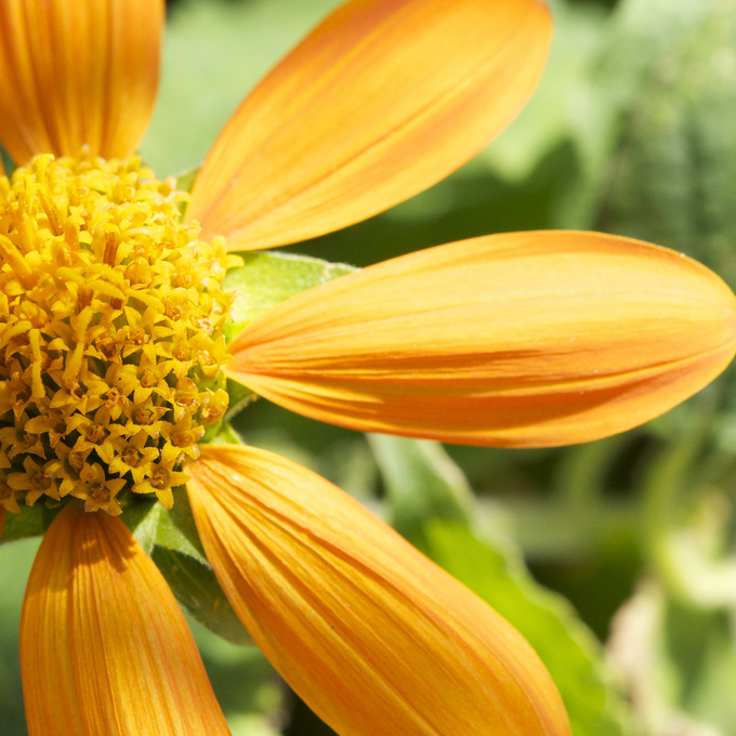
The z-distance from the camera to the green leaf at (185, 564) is 8.3 centimeters.
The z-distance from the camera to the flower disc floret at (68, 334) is 8.1 centimeters.
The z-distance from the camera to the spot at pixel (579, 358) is 7.7 centimeters.
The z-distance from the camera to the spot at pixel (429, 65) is 8.5 centimeters.
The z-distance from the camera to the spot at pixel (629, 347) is 7.7 centimeters.
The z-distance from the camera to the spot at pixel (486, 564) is 9.6 centimeters.
